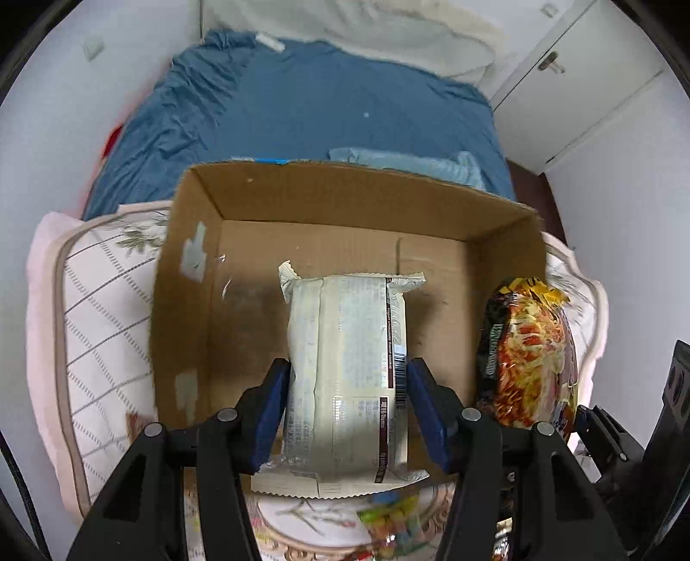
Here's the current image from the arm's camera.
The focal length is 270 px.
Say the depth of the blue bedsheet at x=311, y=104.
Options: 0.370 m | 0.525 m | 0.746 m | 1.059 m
0.746 m

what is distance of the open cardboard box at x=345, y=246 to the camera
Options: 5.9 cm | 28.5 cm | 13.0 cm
28.5 cm

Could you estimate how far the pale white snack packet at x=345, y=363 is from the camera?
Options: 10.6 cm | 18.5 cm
10.6 cm

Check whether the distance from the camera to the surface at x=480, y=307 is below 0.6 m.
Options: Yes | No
Yes

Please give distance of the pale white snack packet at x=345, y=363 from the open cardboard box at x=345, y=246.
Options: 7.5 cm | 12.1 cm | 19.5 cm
19.5 cm

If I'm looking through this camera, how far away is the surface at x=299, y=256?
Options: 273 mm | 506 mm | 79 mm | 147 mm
273 mm

